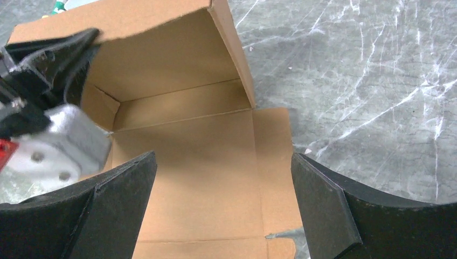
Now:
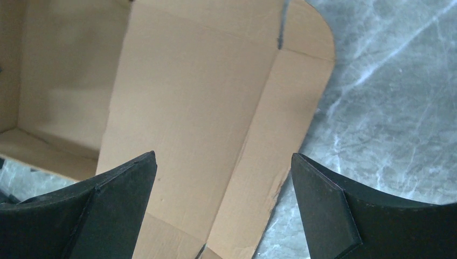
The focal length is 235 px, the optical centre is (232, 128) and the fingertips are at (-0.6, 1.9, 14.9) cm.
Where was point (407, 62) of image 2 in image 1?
[373, 131]
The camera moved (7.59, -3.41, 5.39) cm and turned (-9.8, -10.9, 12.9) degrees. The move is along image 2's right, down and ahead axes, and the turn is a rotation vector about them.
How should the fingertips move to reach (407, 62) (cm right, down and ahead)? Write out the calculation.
Match in image 1: (373, 131)
Lens distortion: small
With the camera's turn undone = (373, 131) rotated by (9.8, 10.9, -12.9) degrees = (439, 45)
Shift in x = 439 − 407 = 32 px
Pixels from centre = 439 − 232 = 207 px
Depth = (focal length × move right − pixels from centre × move ahead) ÷ shift = (235 × 7.59 − 207 × 5.39) ÷ 32 = (1783.65 − 1115.73) ÷ 32 = 667.92 ÷ 32 = 20.9 cm
Right of the camera ≈ 15.7 cm
Down from the camera ≈ -6.0 cm
From the fingertips = (right, down, depth) − fingertips = (15.7, -6.0, 20.9) − (-0.6, 1.9, 14.9) = (16.3, -7.9, 6.0) cm
Would the fingertips close on that exact spot? no
